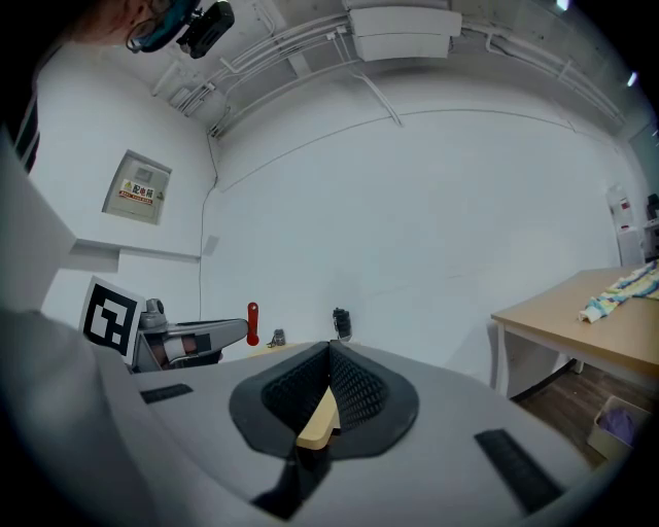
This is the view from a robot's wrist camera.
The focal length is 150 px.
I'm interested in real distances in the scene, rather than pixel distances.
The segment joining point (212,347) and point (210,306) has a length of fifty-five inches.
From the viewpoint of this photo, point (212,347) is five inches away.
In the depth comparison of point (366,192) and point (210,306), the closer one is point (366,192).
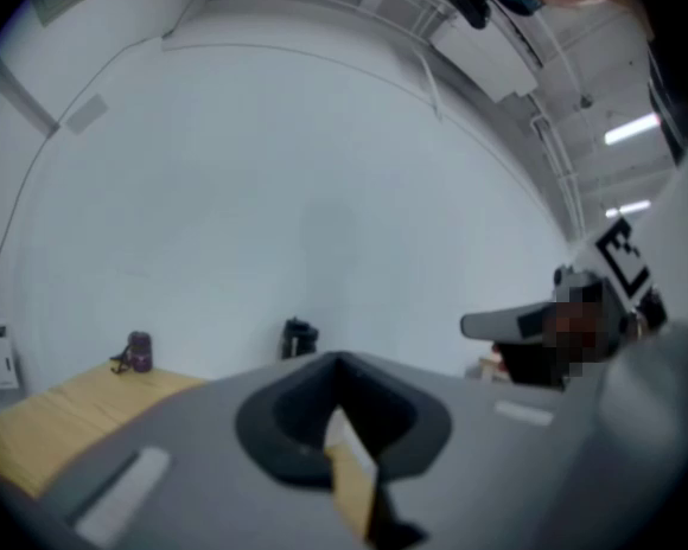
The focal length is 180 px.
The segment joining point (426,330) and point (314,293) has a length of seventeen inches.
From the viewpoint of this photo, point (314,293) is nineteen inches away.
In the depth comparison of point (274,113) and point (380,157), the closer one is point (274,113).
